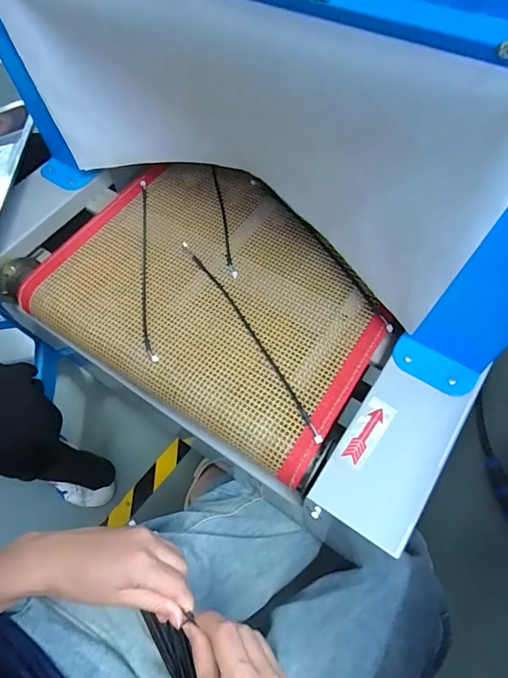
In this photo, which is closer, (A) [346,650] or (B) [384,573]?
(A) [346,650]

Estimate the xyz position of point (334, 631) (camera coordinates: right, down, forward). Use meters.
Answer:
(0.079, 0.286, 0.417)

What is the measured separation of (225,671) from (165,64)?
0.463 meters

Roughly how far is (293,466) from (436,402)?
0.484 ft

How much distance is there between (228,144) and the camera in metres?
0.458

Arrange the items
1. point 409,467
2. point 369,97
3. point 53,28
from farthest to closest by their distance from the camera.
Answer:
point 53,28 > point 409,467 > point 369,97

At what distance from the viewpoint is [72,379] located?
3.535ft

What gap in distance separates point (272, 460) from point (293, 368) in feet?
0.309

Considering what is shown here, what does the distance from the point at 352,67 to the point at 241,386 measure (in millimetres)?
285

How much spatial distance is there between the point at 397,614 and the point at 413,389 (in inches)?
8.97

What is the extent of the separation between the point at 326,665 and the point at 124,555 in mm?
231

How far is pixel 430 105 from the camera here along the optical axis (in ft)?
0.860

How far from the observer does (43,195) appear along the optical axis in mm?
573

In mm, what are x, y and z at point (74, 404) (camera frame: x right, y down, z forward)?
(-460, 168, 1091)

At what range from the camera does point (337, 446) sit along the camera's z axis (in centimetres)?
38.0

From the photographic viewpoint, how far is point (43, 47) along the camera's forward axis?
0.449 meters

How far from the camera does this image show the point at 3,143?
0.615 metres

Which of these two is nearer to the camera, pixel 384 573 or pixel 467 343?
pixel 467 343

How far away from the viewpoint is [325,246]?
520 millimetres

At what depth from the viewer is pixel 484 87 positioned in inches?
8.97

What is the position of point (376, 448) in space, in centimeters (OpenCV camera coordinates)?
(11.0, 9.8, 38.1)

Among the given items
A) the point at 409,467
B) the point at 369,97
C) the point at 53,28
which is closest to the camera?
the point at 369,97

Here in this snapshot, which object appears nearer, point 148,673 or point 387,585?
point 148,673
